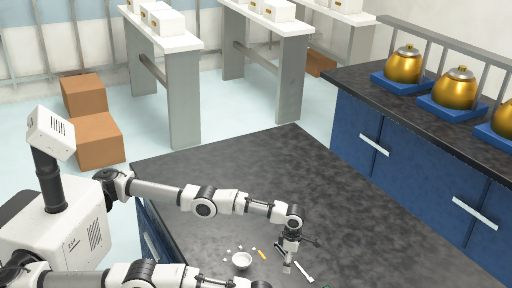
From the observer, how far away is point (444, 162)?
3223 mm

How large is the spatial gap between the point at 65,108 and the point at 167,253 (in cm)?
332.9

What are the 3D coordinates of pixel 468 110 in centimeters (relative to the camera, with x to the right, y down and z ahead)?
(156.0, -24.6, 325.4)

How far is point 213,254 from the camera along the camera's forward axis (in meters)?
2.04

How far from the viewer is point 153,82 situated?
5309mm

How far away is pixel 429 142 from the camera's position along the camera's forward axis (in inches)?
130.01

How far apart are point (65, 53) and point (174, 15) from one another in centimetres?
181.0

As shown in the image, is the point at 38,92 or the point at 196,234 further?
the point at 38,92

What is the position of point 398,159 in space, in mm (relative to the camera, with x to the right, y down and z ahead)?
(1165, 127, 3623)

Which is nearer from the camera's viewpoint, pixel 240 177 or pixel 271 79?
pixel 240 177

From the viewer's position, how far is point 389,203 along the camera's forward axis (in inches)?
95.26

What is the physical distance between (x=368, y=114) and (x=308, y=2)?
2079 mm

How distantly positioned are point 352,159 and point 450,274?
2195 millimetres

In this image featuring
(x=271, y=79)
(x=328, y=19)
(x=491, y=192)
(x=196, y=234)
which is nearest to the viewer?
(x=196, y=234)

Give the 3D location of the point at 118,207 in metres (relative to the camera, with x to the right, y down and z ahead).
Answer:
(-1.102, 0.509, 3.551)

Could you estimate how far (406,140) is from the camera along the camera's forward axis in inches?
137.76

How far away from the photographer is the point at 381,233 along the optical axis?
2211mm

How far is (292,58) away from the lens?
450.1 centimetres

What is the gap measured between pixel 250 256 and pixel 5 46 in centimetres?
403.7

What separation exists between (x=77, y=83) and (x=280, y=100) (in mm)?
2195

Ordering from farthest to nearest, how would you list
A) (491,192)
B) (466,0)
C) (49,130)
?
(466,0), (491,192), (49,130)

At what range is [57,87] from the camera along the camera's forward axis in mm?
5180

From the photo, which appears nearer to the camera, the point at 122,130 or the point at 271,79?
the point at 122,130
